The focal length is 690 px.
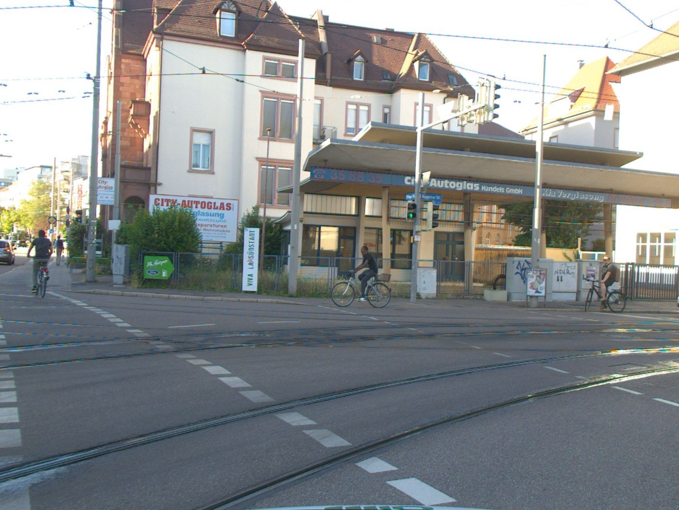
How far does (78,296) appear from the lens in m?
19.9

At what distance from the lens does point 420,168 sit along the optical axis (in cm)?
2217

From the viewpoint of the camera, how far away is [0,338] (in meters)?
10.6

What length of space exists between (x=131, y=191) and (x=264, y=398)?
3507 centimetres

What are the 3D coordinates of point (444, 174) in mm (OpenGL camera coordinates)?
(3883, 2846, -25258)

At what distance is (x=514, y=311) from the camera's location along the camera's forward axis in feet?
65.7

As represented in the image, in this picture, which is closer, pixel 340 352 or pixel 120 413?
pixel 120 413

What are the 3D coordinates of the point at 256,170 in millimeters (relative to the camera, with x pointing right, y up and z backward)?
(-5082, 4904, -41701)

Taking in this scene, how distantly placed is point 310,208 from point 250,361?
85.9 feet

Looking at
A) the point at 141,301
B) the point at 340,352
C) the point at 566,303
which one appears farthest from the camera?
the point at 566,303

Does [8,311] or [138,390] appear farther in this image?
[8,311]

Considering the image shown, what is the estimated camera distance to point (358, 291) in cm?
2014

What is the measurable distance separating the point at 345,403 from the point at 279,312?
9.85m

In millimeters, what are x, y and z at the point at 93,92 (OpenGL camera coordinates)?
(-9452, 5928, -26316)

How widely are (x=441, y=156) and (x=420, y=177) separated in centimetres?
214

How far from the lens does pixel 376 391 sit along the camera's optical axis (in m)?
7.60

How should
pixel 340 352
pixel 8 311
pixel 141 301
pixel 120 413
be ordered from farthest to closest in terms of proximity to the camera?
1. pixel 141 301
2. pixel 8 311
3. pixel 340 352
4. pixel 120 413

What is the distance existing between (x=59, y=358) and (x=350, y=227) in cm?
2720

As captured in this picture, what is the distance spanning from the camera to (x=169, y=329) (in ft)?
41.4

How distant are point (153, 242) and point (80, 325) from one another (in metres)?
11.6

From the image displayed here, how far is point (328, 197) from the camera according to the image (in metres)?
35.1

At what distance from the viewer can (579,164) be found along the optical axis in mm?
25732

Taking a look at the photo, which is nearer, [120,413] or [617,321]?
[120,413]
